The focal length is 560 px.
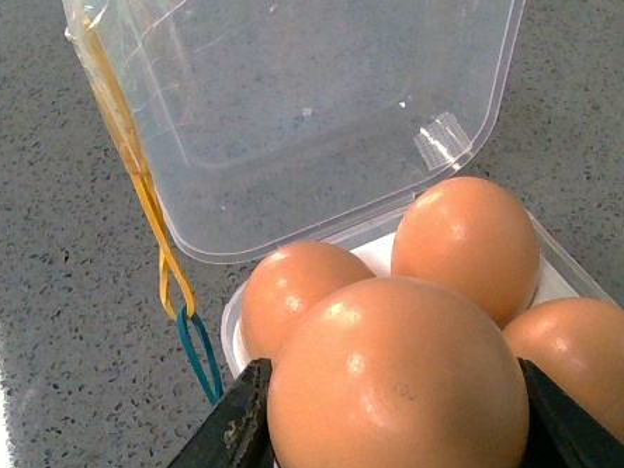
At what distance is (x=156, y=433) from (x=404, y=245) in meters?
0.099

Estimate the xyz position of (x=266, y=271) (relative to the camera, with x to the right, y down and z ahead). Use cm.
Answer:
(-1.1, 1.0, 14.2)

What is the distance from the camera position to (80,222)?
245 millimetres

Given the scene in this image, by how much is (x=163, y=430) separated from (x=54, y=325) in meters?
0.065

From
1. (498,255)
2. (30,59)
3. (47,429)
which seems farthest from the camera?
(30,59)

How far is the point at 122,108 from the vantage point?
0.115 metres

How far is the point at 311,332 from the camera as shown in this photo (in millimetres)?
86

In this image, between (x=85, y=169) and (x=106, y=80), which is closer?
(x=106, y=80)

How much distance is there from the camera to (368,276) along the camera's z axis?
14.6 cm

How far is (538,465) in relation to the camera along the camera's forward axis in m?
0.078

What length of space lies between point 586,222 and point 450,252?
0.342ft

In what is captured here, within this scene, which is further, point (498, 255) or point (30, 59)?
point (30, 59)

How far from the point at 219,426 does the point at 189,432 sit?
0.360 feet

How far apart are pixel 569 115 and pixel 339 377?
232 millimetres

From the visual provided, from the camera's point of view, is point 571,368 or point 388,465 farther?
point 571,368

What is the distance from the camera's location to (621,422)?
0.113 metres

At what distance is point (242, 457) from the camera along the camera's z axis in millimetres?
72

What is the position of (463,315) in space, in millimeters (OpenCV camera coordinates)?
(23, 13, 85)

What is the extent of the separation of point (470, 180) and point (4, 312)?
0.589 ft

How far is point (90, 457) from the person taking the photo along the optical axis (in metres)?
0.176

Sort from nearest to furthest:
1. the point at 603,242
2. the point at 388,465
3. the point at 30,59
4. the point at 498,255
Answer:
the point at 388,465, the point at 498,255, the point at 603,242, the point at 30,59

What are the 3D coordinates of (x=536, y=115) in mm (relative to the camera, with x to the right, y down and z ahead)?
(107, -57, 265)

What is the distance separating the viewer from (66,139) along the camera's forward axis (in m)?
0.287
